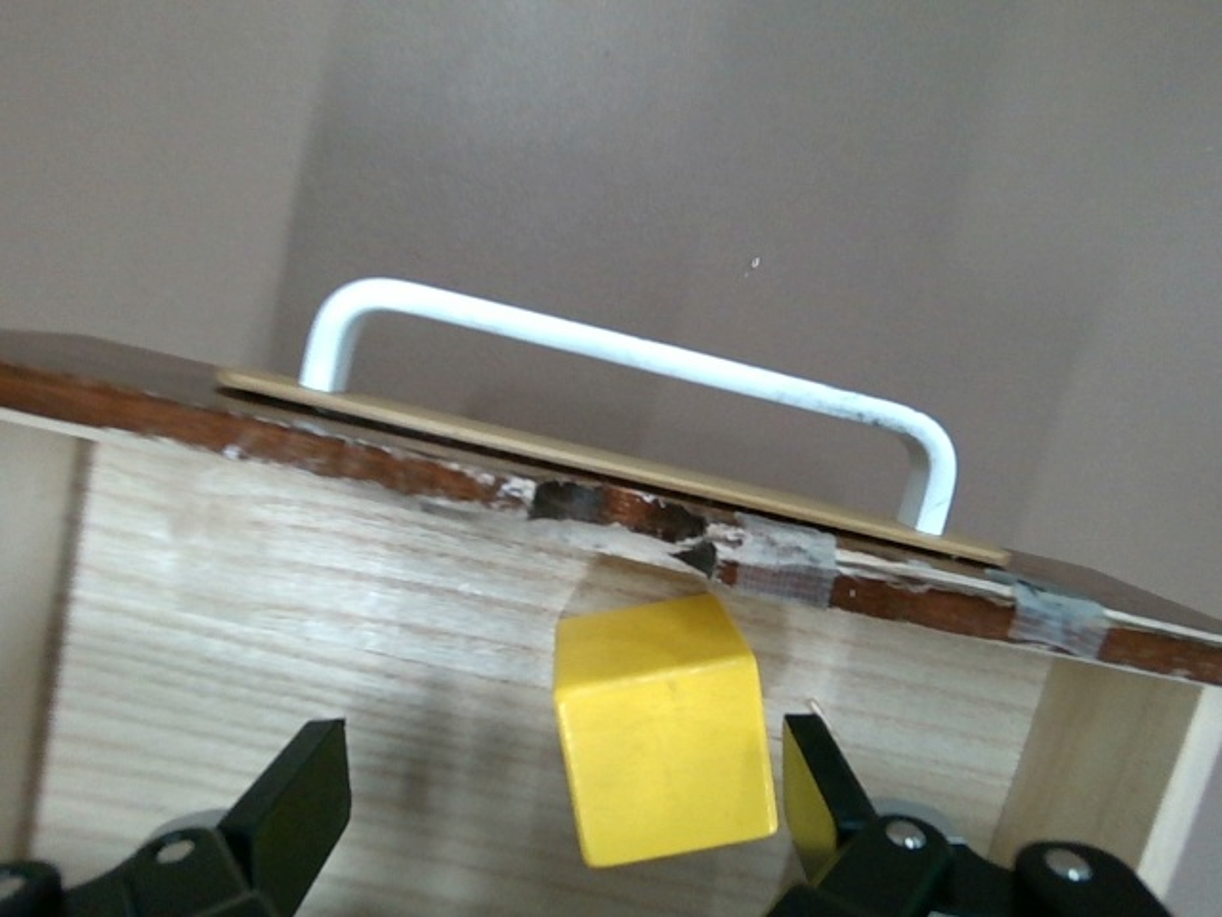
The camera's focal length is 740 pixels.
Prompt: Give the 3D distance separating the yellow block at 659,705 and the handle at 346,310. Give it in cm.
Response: 11.9 cm

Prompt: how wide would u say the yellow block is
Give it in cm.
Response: 4.7 cm

